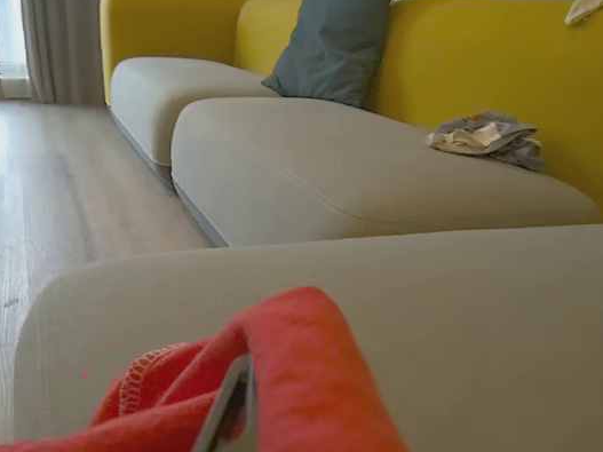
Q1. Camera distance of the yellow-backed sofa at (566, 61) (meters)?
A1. 1.132

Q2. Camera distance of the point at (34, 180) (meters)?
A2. 1.859

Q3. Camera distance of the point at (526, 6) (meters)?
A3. 1.274

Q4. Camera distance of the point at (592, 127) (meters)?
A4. 1.069

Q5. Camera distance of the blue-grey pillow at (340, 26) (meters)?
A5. 1.669

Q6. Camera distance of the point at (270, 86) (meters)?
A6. 1.878

